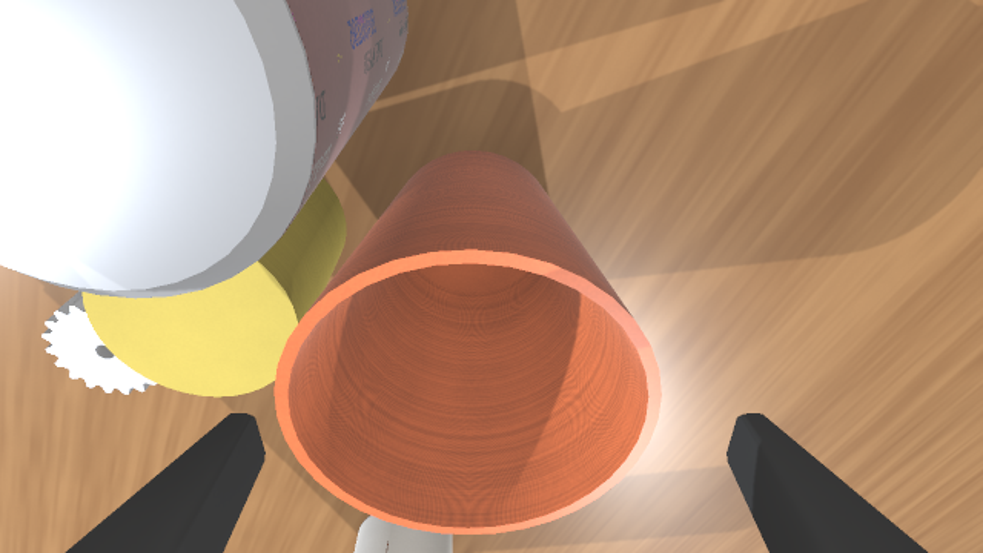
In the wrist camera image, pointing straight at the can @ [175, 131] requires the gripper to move up.
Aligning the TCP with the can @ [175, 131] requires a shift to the left.
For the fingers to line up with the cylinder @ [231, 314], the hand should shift 75 millimeters left.
